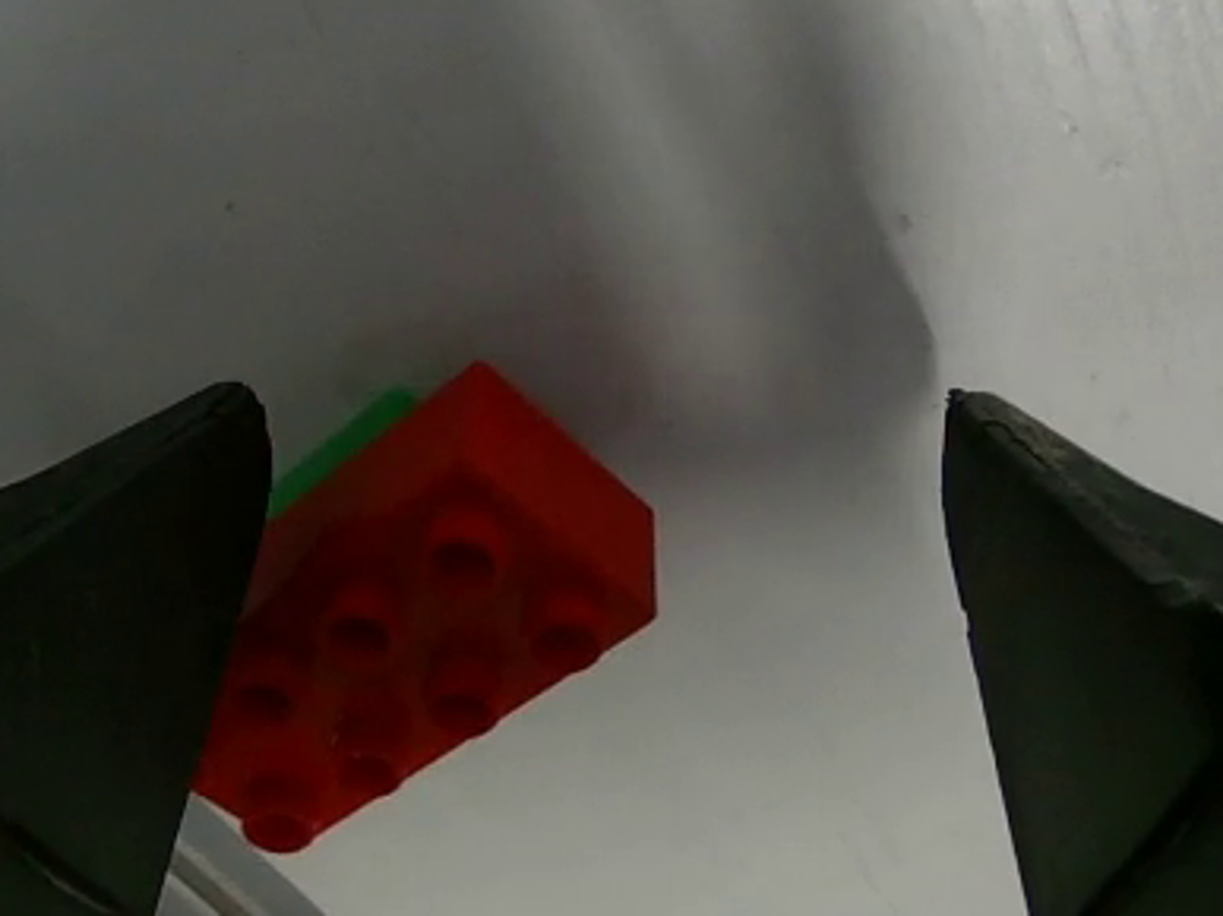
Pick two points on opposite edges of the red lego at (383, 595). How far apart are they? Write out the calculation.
True size ≈ 3.5 cm
Edge pixels: (308, 493), (483, 732)
Size in the image = √((483 − 308)² + (732 − 493)²) = 296 px
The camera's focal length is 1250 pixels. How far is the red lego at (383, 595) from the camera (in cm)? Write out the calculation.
Distance = focal length × true size / size in the image = 1250 × 3.5 / 296 = 14.8 cm
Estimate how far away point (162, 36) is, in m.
0.134
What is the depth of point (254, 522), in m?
0.145
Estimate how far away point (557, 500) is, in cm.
14.4
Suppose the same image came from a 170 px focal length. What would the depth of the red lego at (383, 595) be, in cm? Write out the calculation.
Distance = focal length × true size / size in the image = 170 × 3.5 / 296 = 2.0 cm
